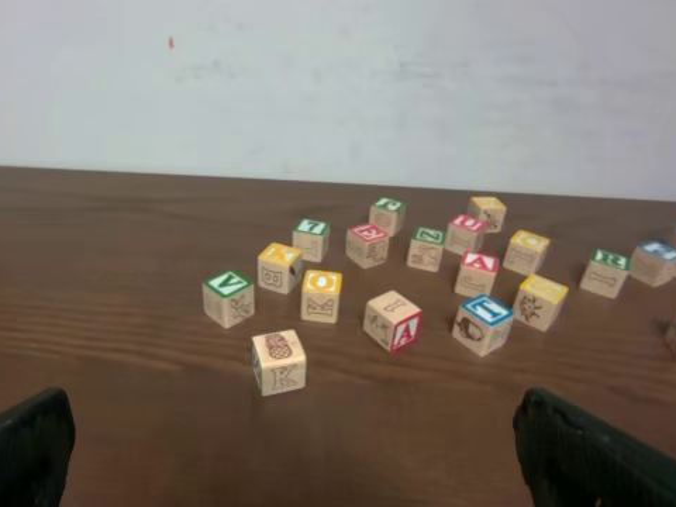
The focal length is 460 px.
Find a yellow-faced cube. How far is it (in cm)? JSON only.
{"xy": [279, 258], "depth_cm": 39.5}
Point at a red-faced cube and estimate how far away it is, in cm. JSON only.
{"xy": [479, 265], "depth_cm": 39.5}
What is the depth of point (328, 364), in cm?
33.4
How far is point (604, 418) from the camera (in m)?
0.298
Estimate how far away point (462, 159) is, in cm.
59.2
